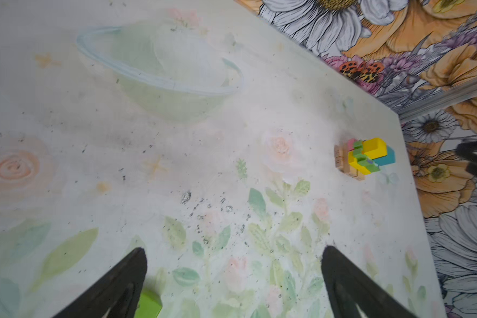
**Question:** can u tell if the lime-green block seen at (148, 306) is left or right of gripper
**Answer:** left

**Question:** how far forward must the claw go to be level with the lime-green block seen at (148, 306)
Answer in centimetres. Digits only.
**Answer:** 4.3

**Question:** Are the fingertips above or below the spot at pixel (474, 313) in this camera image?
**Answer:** above

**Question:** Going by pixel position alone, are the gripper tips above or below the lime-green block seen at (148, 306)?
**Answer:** above

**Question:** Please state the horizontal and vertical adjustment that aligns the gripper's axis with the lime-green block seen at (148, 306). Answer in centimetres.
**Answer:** left 8.9, down 12.8

